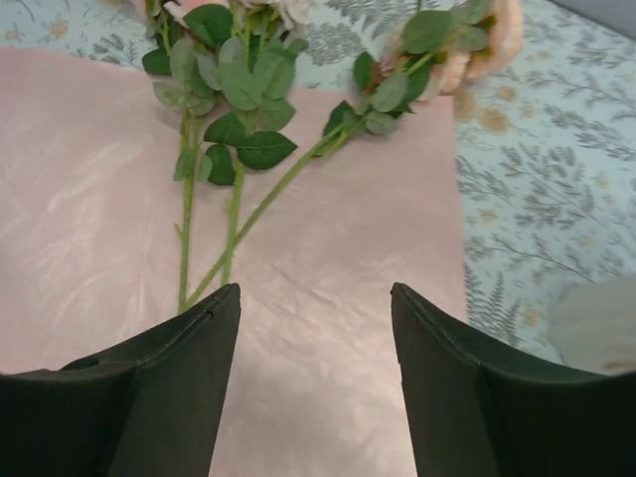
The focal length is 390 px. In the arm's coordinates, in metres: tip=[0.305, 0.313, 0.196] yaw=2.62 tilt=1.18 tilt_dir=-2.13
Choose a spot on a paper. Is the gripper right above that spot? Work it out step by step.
Paper: pixel (368, 221)
Going straight down, the gripper lands at: (298, 331)
Error right in the picture ≈ 0.059 m
Error up in the picture ≈ 0.094 m
Picture right, in the arm's axes = (cos(yaw), sin(yaw)) = (cos(2.62), sin(2.62)) = (-0.867, 0.498)
Picture up, in the arm's axes = (-sin(yaw), cos(yaw)) = (-0.498, -0.867)
Move = error right × picture right + error up × picture up = 0.059 × (-0.867, 0.498) + 0.094 × (-0.498, -0.867) = (-0.098, -0.052) m
Target = tip + move = (0.305, 0.313) + (-0.098, -0.052) = (0.207, 0.261) m
Distance to move = √((-0.098)² + (-0.052)²) = 0.111 m
Lined up (within 0.02 m)? 0.111 ≥ 0.02, so no
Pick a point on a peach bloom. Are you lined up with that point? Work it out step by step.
Peach bloom: pixel (507, 32)
Going straight down, the gripper lands at: (298, 331)
Error right in the picture ≈ 0.167 m
Error up in the picture ≈ 0.238 m
Picture right, in the arm's axes = (cos(yaw), sin(yaw)) = (cos(2.62), sin(2.62)) = (-0.867, 0.498)
Picture up, in the arm's axes = (-sin(yaw), cos(yaw)) = (-0.498, -0.867)
Move = error right × picture right + error up × picture up = 0.167 × (-0.867, 0.498) + 0.238 × (-0.498, -0.867) = (-0.263, -0.123) m
Target = tip + move = (0.305, 0.313) + (-0.263, -0.123) = (0.042, 0.190) m
Distance to move = √((-0.263)² + (-0.123)²) = 0.290 m
Lined up (within 0.02 m)? 0.290 ≥ 0.02, so no
